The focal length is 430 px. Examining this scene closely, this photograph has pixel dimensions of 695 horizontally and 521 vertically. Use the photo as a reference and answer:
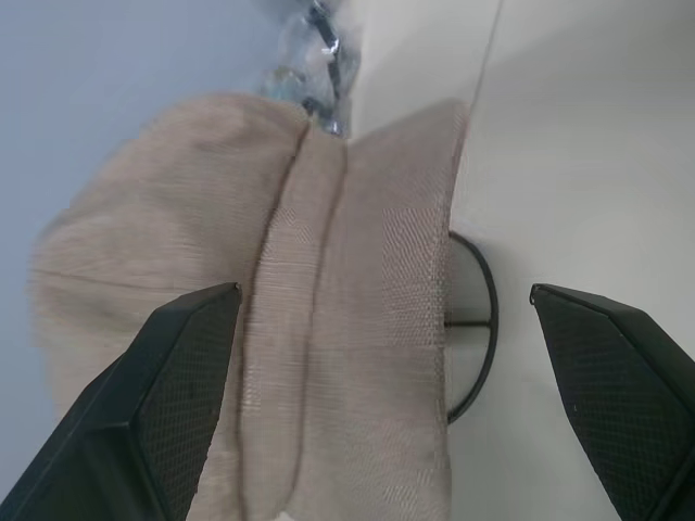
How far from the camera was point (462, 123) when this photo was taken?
14.8 cm

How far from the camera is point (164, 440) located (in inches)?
2.54

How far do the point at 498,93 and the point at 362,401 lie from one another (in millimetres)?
236

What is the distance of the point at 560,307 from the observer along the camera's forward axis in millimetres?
93

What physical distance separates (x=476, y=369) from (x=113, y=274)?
19.0 centimetres

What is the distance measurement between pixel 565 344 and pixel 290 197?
113mm

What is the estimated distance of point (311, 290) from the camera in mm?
156

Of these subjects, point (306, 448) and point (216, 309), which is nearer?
point (216, 309)

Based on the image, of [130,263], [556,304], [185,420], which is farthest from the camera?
[130,263]

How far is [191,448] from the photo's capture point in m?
0.073

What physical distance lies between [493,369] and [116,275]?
18.6 centimetres

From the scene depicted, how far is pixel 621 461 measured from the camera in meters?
0.072

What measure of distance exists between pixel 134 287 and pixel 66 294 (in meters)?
0.021

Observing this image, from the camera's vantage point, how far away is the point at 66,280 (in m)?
0.131

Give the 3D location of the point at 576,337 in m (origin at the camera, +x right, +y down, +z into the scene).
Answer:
(0.046, 0.015, 0.086)

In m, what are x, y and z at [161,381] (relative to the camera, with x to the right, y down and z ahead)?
(-0.028, 0.018, 0.064)

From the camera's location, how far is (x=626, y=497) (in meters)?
0.071

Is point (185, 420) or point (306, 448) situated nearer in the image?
point (185, 420)

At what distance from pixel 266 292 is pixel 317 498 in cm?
7.7

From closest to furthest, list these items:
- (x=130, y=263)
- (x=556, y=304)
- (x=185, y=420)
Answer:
(x=185, y=420), (x=556, y=304), (x=130, y=263)

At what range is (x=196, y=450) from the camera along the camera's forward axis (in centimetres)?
7.5

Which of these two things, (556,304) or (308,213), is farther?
(308,213)

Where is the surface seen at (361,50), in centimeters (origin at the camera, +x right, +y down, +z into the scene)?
(1.4, -22.6, 45.4)
